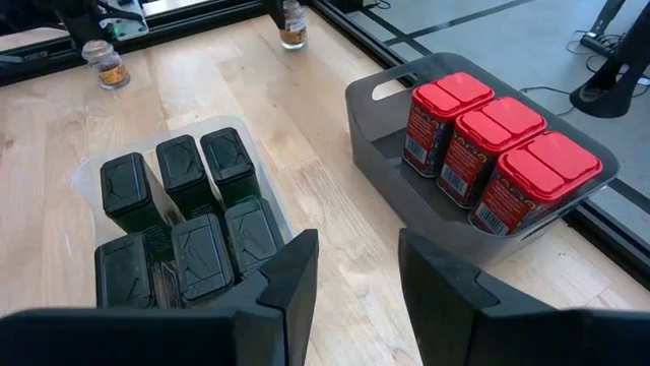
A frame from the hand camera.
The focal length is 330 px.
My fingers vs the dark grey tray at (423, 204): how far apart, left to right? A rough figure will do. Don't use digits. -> sixty-four millimetres right
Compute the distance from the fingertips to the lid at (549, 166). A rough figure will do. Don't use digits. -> two hundred millimetres
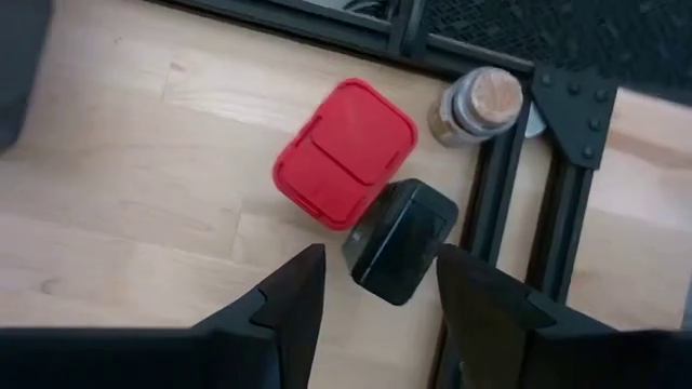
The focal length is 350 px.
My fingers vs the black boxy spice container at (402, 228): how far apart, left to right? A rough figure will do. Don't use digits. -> fifteen millimetres right
